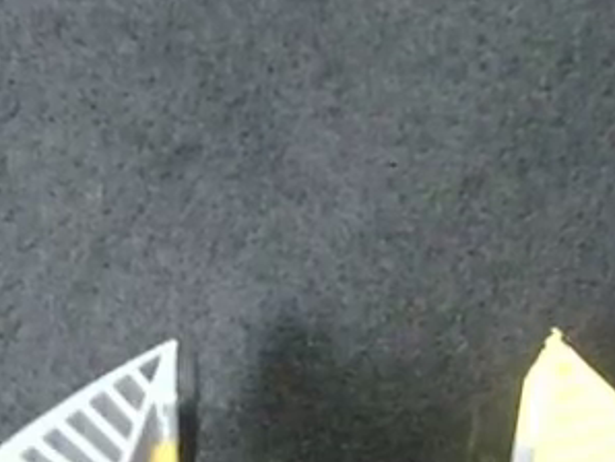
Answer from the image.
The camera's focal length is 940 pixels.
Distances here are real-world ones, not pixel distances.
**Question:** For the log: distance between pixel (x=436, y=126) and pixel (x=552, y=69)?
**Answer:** 1.8 centimeters

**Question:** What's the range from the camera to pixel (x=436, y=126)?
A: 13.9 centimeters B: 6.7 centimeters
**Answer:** A

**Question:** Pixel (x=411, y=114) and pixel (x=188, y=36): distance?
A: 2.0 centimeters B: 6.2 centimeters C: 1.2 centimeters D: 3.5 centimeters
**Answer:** D

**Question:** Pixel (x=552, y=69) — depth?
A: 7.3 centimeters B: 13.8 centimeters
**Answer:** B

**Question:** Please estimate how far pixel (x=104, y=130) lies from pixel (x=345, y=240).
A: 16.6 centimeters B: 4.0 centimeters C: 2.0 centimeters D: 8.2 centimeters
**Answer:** B

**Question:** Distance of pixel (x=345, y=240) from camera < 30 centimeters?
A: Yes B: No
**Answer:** A

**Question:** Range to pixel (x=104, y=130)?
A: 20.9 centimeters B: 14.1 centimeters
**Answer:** B

